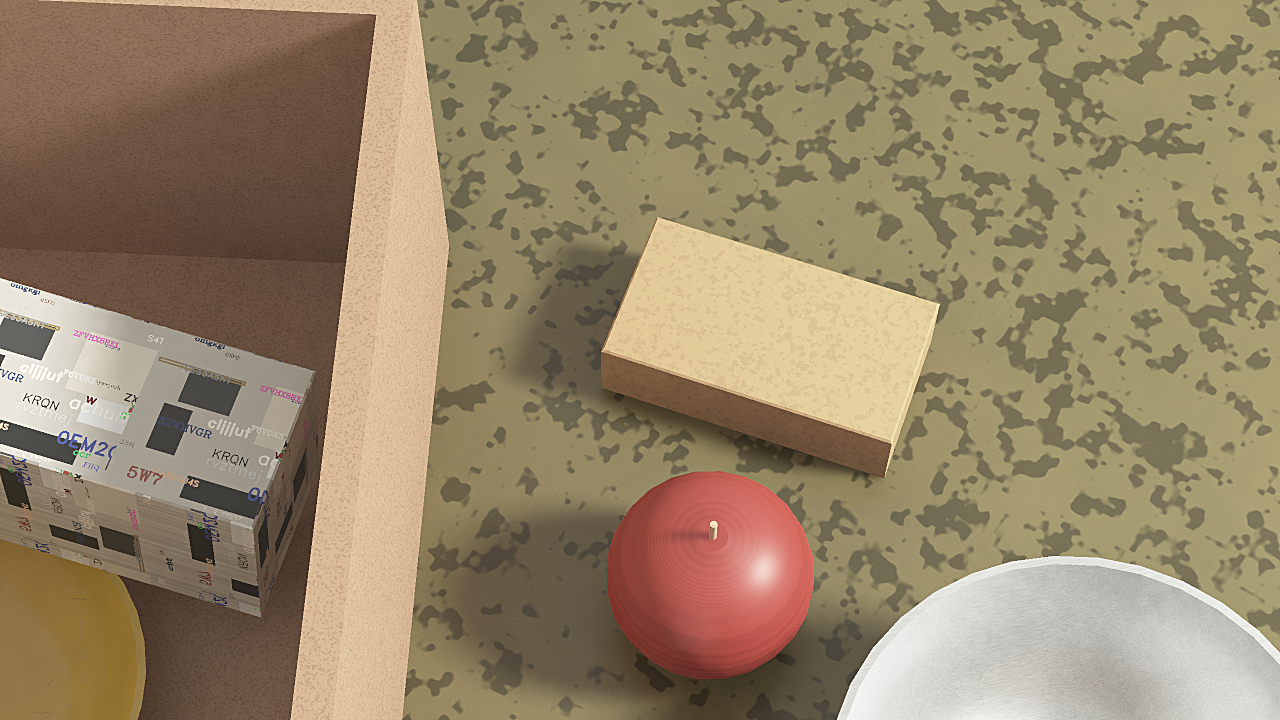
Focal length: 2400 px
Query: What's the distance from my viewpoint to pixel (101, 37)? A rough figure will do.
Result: 32 in.
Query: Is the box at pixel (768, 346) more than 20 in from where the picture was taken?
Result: Yep.
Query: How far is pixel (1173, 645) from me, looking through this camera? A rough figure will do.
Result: I'd estimate 33 in.
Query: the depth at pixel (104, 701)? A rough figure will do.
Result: I'd say 33 in.
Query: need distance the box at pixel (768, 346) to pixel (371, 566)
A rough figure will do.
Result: They're about 8 in apart.
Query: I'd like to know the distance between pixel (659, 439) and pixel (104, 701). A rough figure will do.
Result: About 9 in, straight-line.
